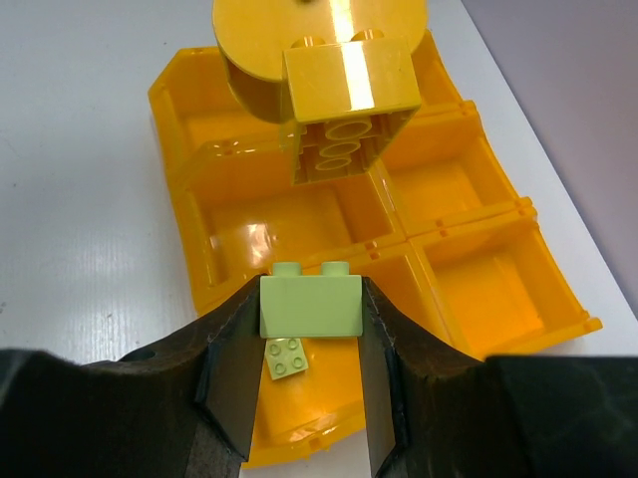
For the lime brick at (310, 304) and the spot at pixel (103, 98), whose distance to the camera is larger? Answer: The spot at pixel (103, 98)
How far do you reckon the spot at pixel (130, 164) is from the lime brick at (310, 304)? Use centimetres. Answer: 34.1 centimetres
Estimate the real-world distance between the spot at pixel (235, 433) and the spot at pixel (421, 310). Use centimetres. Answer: 24.0 centimetres
